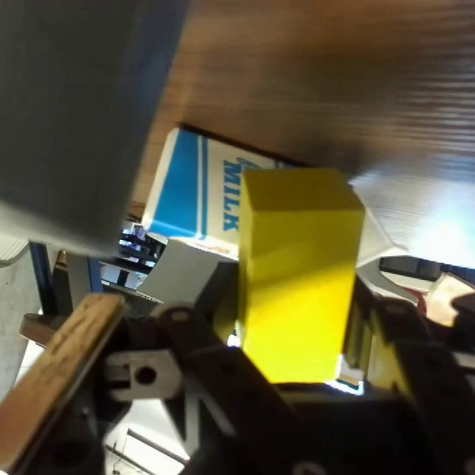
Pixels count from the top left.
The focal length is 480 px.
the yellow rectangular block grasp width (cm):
3
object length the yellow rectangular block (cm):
7
